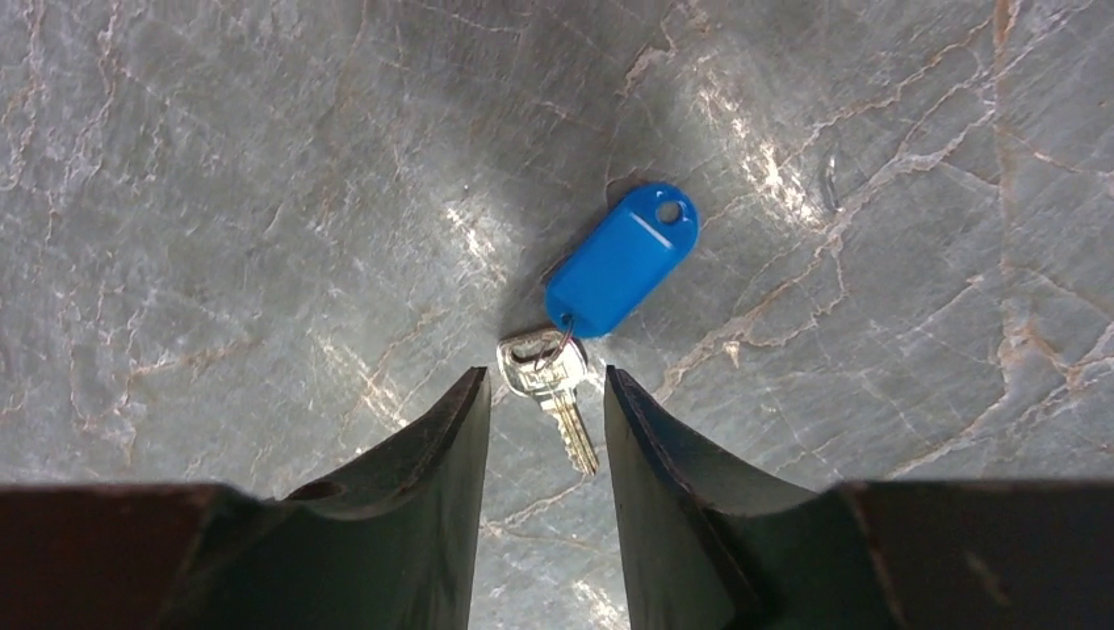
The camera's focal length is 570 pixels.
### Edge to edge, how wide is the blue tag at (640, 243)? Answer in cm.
2.2

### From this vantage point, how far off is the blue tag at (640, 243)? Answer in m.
0.145

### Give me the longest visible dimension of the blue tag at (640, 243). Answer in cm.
4.8

